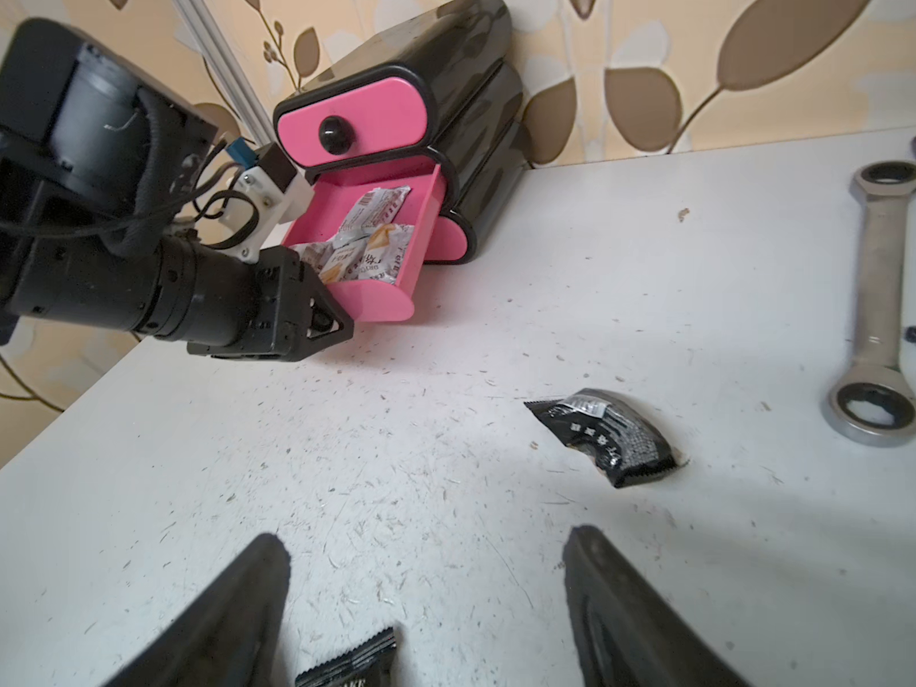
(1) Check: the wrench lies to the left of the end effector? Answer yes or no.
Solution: No
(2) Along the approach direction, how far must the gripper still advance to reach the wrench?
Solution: 0.103 m
